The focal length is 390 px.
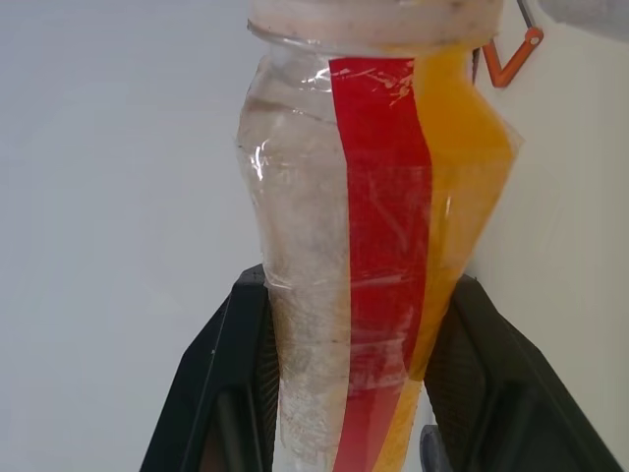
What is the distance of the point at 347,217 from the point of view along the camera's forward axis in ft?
0.20

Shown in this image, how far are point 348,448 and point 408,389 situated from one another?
0.03 meters

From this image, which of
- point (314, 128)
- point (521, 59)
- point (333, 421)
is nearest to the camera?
point (314, 128)

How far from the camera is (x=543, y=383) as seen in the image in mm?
64

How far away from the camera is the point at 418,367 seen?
7.9 centimetres

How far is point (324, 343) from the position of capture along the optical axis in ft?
0.24

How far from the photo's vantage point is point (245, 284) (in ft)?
0.25

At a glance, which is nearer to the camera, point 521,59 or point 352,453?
point 352,453

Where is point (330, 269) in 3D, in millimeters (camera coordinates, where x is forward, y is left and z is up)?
(66, -3, -5)

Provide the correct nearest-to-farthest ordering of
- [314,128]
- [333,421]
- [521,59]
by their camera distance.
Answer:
[314,128] < [333,421] < [521,59]

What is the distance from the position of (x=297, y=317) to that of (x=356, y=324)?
0.036 ft

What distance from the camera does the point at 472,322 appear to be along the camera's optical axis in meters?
0.07

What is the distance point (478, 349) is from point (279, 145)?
1.81 inches

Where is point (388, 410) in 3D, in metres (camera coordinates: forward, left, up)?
(0.086, -0.017, -0.039)

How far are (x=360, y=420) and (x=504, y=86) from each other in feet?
1.38

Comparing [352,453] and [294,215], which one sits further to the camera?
[352,453]

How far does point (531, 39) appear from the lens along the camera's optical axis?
1.202ft

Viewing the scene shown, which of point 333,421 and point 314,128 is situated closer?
point 314,128

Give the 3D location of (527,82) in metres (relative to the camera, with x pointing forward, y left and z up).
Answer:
(0.370, -0.206, 0.151)

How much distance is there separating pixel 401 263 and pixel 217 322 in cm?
3.4

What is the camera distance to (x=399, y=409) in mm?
87

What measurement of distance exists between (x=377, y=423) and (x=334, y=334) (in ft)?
0.10

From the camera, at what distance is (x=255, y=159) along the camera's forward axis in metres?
0.07
